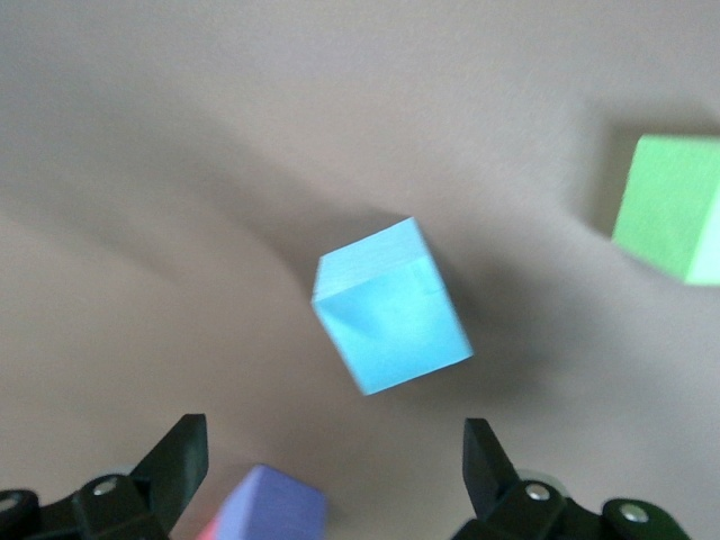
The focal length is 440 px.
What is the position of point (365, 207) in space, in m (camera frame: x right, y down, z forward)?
(0.001, -0.038, 0.246)

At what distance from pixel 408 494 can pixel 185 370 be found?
19.3cm

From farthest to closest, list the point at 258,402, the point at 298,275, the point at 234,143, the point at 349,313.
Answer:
1. the point at 258,402
2. the point at 298,275
3. the point at 234,143
4. the point at 349,313

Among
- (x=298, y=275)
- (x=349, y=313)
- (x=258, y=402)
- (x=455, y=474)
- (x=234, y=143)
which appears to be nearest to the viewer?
(x=349, y=313)

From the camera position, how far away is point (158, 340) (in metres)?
0.280

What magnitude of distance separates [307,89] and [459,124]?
3.18 inches

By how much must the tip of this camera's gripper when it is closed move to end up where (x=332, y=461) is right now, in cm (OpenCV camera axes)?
(-1.3, 7.7, 15.8)

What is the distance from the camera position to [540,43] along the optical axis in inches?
8.41

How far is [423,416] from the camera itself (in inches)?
12.06

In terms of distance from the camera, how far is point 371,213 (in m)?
0.248

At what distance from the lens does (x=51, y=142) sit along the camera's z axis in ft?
0.755

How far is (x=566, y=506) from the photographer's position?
3.98 inches

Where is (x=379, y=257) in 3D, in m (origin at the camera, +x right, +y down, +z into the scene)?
(0.008, -0.009, 0.219)

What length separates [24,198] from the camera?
24.2 centimetres

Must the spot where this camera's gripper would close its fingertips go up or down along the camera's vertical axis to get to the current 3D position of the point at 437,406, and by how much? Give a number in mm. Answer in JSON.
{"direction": "down", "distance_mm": 29}

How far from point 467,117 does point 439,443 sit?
0.734ft

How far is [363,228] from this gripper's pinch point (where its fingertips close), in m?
0.125

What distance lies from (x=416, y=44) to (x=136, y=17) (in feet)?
0.446

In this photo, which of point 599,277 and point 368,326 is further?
point 599,277

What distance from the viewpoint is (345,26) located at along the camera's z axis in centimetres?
21.0

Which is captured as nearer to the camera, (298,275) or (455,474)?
(298,275)

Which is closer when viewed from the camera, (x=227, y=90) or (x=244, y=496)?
(x=227, y=90)

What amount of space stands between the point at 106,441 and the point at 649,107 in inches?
15.96

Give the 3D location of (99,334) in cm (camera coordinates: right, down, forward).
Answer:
(-17.0, 3.8, 27.8)

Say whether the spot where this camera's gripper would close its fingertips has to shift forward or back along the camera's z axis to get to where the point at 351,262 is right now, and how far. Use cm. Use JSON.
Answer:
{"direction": "forward", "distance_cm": 6.5}

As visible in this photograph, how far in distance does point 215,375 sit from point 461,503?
21.6cm

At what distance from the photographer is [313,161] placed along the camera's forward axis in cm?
23.6
